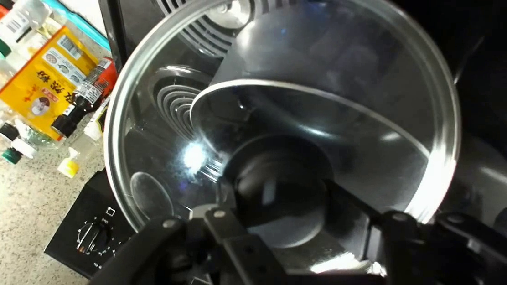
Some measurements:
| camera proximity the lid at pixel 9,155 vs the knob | The knob |
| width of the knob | 2.2 in |
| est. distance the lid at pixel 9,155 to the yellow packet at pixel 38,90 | 9.0 in |
